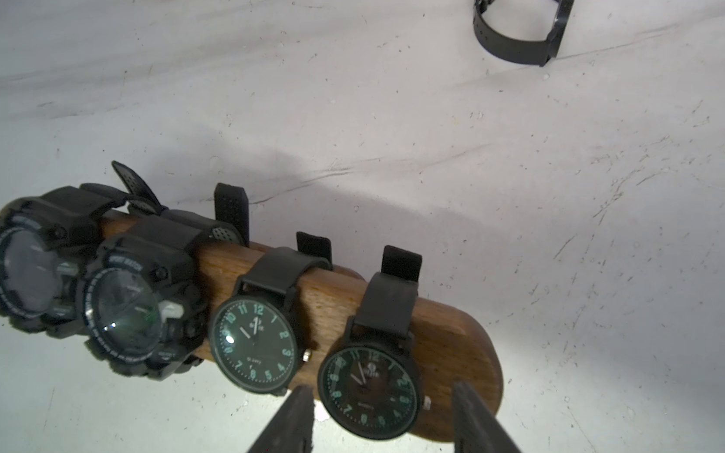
**How far back from the lens is point (356,324)? Answer in cm. Answer in JSON.**
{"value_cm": 10.8}

**Work out how far point (288,435) is from the camera's viewpoint. Answer in cm. Answer in JSON.**
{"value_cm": 7.3}

**How far back is point (260,72) relative to point (670,417), as seen by the camera? Answer in cm. Answer in JSON.**
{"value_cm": 8.7}

